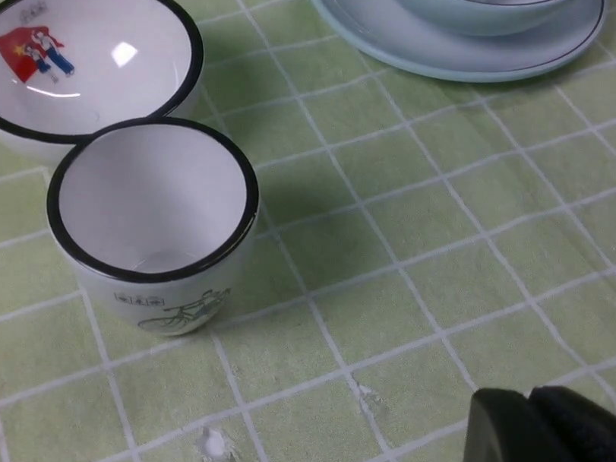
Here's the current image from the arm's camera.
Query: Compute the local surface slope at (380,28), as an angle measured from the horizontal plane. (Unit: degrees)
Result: 11 deg
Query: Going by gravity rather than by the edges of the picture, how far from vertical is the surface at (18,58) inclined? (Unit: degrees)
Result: 27 deg
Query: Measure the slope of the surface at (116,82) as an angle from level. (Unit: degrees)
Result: 21 deg
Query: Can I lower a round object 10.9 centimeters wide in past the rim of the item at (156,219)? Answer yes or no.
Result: no
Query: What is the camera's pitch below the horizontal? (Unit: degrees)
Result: 55 deg
